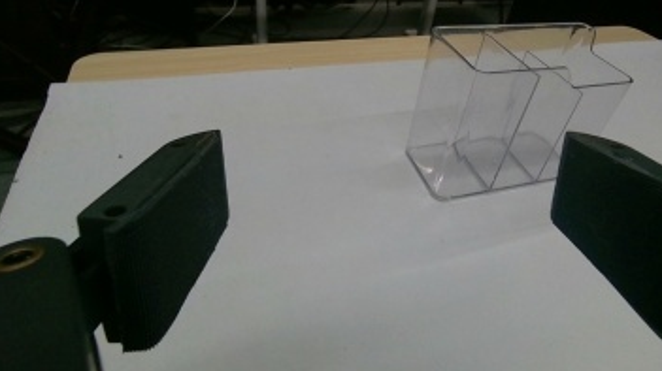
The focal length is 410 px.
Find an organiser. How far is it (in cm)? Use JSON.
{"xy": [517, 87], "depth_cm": 24.1}
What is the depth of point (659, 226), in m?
0.076
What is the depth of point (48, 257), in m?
0.061
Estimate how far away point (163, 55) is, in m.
0.437
